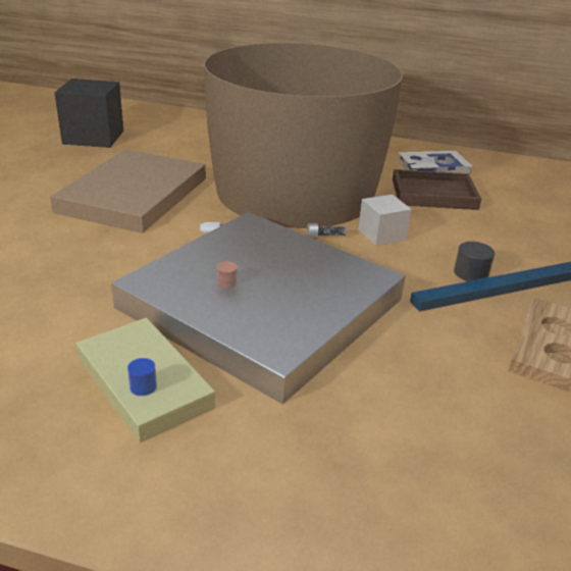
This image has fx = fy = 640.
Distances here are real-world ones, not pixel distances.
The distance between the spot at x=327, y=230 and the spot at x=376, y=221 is 5.8 cm.
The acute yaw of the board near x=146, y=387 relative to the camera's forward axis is 39°.
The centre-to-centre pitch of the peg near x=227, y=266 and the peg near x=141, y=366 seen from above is 15.0 cm.
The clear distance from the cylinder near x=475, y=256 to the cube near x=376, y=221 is 7.3 cm.
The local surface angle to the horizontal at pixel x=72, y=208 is 90°.
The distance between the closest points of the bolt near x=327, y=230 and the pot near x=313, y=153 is 1.4 cm.
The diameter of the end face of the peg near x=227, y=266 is 1.9 cm.
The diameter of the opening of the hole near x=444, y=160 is 3.0 cm.
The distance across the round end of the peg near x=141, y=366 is 2.1 cm.
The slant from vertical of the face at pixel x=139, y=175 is 90°.
